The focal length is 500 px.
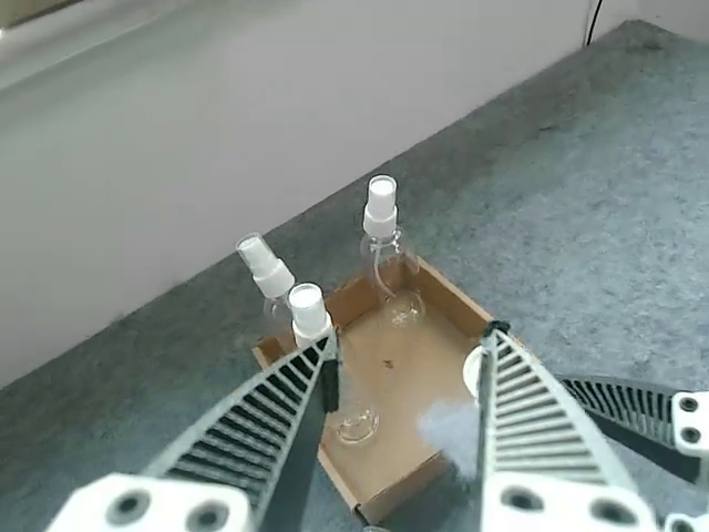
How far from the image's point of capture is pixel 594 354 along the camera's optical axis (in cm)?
36.3

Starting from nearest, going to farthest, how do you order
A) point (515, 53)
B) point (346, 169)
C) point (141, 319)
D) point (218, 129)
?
point (218, 129)
point (141, 319)
point (346, 169)
point (515, 53)

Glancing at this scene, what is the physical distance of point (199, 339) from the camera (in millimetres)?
464

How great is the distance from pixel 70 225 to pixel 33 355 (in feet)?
0.47

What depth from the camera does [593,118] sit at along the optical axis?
545mm

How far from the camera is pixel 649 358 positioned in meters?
0.35

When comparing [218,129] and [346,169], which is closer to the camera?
[218,129]

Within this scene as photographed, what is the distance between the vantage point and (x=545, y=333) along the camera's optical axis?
0.38 metres

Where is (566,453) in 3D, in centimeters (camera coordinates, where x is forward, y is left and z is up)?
(8.4, -3.6, -3.1)

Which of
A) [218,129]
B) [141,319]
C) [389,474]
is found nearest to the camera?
[389,474]

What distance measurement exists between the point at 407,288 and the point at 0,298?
35.2cm

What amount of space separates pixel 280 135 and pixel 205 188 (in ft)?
0.29

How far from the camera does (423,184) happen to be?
53.7 cm

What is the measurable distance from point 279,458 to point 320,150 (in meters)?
0.46

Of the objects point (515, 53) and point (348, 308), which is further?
point (515, 53)

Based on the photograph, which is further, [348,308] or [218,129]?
[218,129]

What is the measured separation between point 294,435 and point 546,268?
0.37m

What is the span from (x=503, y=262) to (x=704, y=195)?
7.21 inches

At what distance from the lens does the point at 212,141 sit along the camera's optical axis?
0.46 m

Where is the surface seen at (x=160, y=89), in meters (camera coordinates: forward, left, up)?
(0.410, 0.158, 0.144)

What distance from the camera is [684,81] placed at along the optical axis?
0.55 meters

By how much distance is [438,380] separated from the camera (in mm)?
377

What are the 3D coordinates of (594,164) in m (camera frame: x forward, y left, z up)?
(0.496, -0.238, 0.100)
